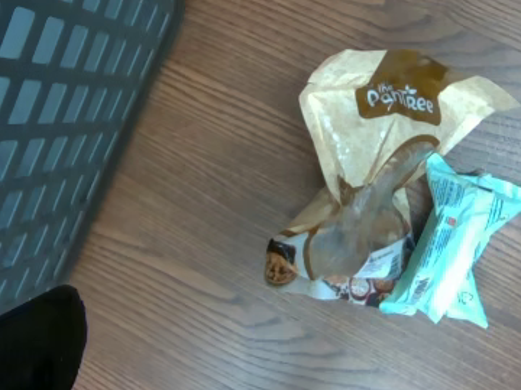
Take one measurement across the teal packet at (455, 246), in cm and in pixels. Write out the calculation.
Real span ≈ 11.2 cm
Endpoints: (429, 318), (482, 175)
Span in pixels = √((482 - 429)² + (318 - 175)²) = 153 px
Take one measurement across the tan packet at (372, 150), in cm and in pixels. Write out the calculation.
Real span ≈ 18.4 cm
Endpoints: (281, 286), (433, 61)
Span in pixels = √((433 - 281)² + (286 - 61)²) = 272 px
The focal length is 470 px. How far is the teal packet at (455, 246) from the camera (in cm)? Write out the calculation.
Depth = focal length × real span / span in pixels = 470 × 11.2 / 153 = 34.4 cm
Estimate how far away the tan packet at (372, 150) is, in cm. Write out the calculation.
Depth = focal length × real span / span in pixels = 470 × 18.4 / 272 = 31.8 cm
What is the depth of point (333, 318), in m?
0.397
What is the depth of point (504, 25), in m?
0.369
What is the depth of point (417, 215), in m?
0.373
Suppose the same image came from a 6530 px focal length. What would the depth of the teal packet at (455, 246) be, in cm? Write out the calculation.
Depth = focal length × real span / span in pixels = 6530 × 11.2 / 153 = 478.0 cm
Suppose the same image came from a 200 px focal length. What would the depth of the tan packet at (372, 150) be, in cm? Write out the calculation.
Depth = focal length × real span / span in pixels = 200 × 18.4 / 272 = 13.5 cm
